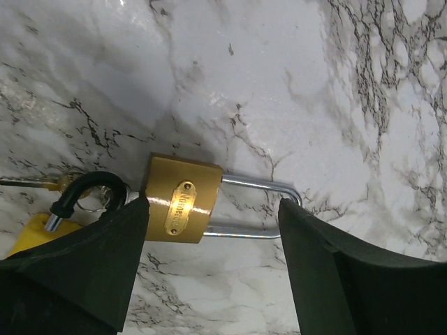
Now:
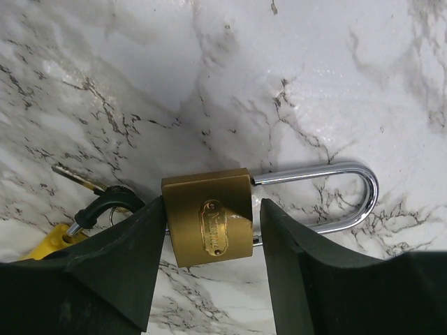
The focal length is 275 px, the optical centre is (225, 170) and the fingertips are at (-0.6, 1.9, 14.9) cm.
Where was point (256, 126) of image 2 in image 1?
[217, 140]
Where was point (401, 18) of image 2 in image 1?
[320, 63]
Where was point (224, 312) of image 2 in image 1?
[188, 304]
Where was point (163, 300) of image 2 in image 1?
[132, 298]
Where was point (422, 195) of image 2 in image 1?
[341, 194]
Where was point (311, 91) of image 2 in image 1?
[259, 113]
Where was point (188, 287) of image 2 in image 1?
[156, 283]
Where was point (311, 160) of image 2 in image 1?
[259, 167]
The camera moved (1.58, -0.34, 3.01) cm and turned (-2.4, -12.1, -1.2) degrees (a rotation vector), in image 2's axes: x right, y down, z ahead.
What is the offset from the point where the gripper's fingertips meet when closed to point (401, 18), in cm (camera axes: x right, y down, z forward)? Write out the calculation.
In image 1: (320, 63)
Lens distortion: small
With the camera's turn undone = (320, 63) rotated by (2.4, 12.1, 1.2) degrees = (397, 40)
Disparity in y = 40 - 18 = 22 px
Pixels from centre = 40 - 170 = -130 px
Depth = (focal length × move down - pixels from centre × move ahead) / disparity = (275 × (-0.34) - (-130) × 3.01) / 22 = (-93.5 - (-391.3)) / 22 = 297.8 / 22 = 13.5 cm
Right of the camera ≈ 8.8 cm
Down from the camera ≈ -7.6 cm
From the fingertips = (right, down, depth) - fingertips = (8.8, -7.6, 13.5) - (-0.6, 1.9, 14.9) = (9.4, -9.5, -1.4) cm
Between the fingers? no
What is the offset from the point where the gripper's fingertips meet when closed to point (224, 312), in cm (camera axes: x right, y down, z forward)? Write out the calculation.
In image 1: (188, 304)
Lens distortion: small
With the camera's turn undone = (188, 304) rotated by (2.4, 12.1, 1.2) degrees = (244, 289)
Disparity in y = 289 - 312 = -23 px
Pixels from centre = 289 - 170 = 119 px
Depth = (focal length × move down - pixels from centre × move ahead) / disparity = (275 × (-0.34) - 119 × 3.01) / (-23) = (-93.5 - 358.19) / (-23) = -451.69 / (-23) = 19.6 cm
Right of the camera = (x - centre x) × depth / focal length = (224 - 225) × 19.6 / 275 = -0.1 cm
Down from the camera = (y - centre y) × depth / focal length = (312 - 170) × 19.6 / 275 = 10.1 cm
From the fingertips = (right, down, depth) - fingertips = (-0.1, 10.1, 19.6) - (-0.6, 1.9, 14.9) = (0.5, 8.2, 4.7) cm
Between the fingers? no
